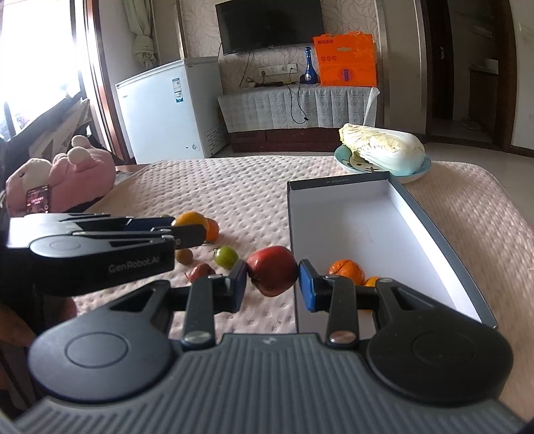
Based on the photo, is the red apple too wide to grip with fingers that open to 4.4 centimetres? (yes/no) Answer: No.
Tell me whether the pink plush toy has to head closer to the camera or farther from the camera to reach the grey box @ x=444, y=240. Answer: Closer.
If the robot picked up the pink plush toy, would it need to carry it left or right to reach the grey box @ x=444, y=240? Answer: Right.
